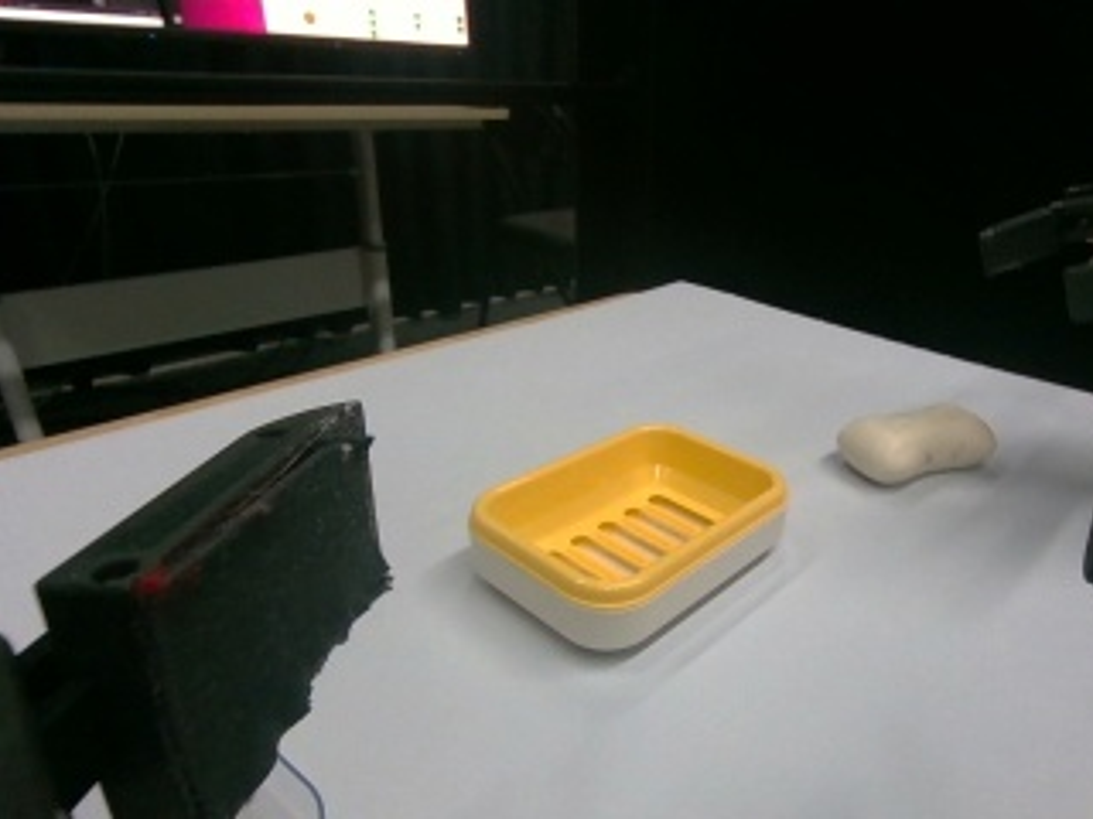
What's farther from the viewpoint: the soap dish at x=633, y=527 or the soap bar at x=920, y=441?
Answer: It's the soap bar.
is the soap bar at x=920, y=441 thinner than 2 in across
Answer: yes
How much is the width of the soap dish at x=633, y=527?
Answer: About 13.4 cm across.
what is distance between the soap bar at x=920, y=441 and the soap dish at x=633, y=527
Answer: It comes to 17.3 cm.
